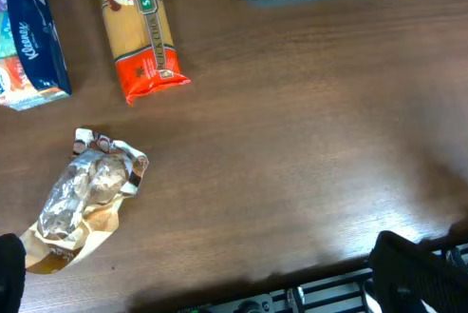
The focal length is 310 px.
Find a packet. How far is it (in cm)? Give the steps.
Position in the image: (76, 224)
Edge pixels: (48, 273), (117, 141)
Apparent size = sqrt((117 - 48)^2 + (273 - 141)^2) = 149 px
Real size: about 18.0 cm
Depth = focal length * real size / apparent size = 310 * 18.0 / 149 = 37.4 cm
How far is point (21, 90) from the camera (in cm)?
36.1
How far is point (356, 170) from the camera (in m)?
0.446
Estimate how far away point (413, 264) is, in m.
0.077
